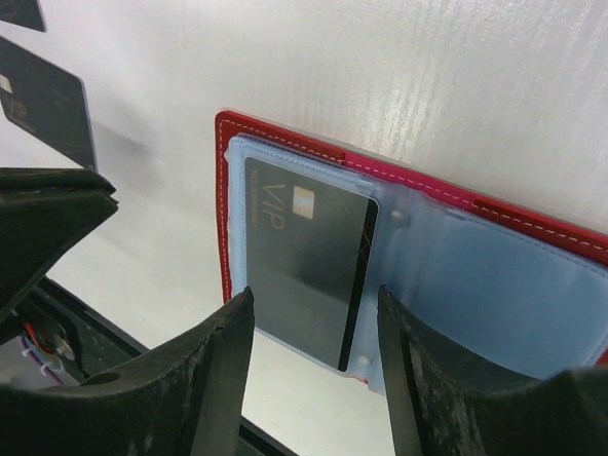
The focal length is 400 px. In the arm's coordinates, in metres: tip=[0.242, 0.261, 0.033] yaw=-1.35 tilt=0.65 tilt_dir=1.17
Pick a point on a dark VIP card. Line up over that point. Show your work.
Dark VIP card: pixel (309, 226)
Going straight down, the gripper lands at: (331, 286)
Offset right in the picture ≈ -0.009 m
Offset up in the picture ≈ 0.024 m
Picture right, in the arm's axes = (cos(yaw), sin(yaw)) = (cos(-1.35), sin(-1.35)) = (0.219, -0.976)
Picture up, in the arm's axes = (-sin(yaw), cos(yaw)) = (0.976, 0.219)
Move = offset right × picture right + offset up × picture up = -0.009 × (0.219, -0.976) + 0.024 × (0.976, 0.219) = (0.021, 0.014) m
Goal = tip + move = (0.242, 0.261) + (0.021, 0.014) = (0.263, 0.275) m
Distance to move = √(0.021² + 0.014²) = 0.025 m
Lined up already (within 0.02 m)? 0.025 ≥ 0.02, so no
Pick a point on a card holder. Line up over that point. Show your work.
Card holder: pixel (537, 308)
Going straight down, the gripper lands at: (331, 286)
Offset right in the picture ≈ 0.071 m
Offset up in the picture ≈ 0.015 m (as if seen from straight overhead; perspective puts the point's pixel below the landing spot)
Picture right, in the arm's axes = (cos(yaw), sin(yaw)) = (cos(-1.35), sin(-1.35)) = (0.219, -0.976)
Picture up, in the arm's axes = (-sin(yaw), cos(yaw)) = (0.976, 0.219)
Move = offset right × picture right + offset up × picture up = 0.071 × (0.219, -0.976) + 0.015 × (0.976, 0.219) = (0.030, -0.066) m
Goal = tip + move = (0.242, 0.261) + (0.030, -0.066) = (0.272, 0.195) m
Distance to move = √(0.030² + (-0.066)²) = 0.072 m
Lined up already (within 0.02 m)? 0.072 ≥ 0.02, so no
